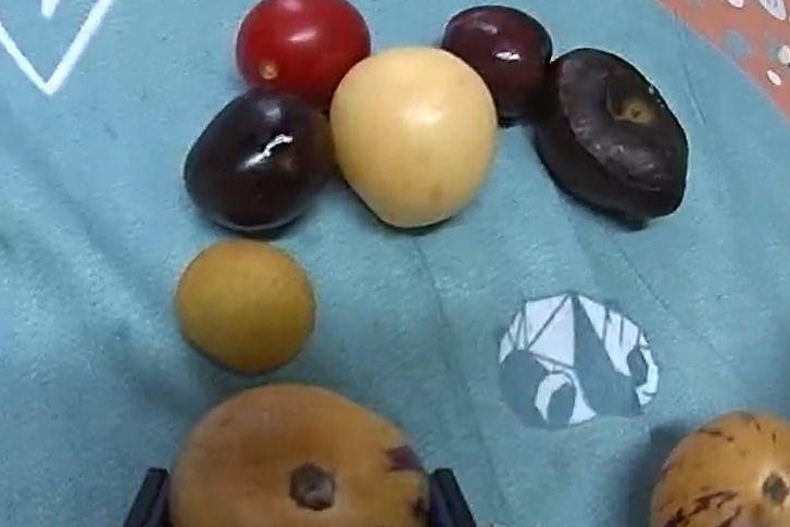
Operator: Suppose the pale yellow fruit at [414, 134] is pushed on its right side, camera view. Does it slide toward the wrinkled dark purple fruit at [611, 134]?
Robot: No.
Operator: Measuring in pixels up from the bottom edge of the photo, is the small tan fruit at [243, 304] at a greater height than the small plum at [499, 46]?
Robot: No.
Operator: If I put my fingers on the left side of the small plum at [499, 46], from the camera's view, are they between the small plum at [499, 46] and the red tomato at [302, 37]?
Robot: Yes.
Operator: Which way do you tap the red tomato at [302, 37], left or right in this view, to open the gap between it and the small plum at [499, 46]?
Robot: Left.
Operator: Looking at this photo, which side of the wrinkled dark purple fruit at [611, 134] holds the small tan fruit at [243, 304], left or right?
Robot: Left.
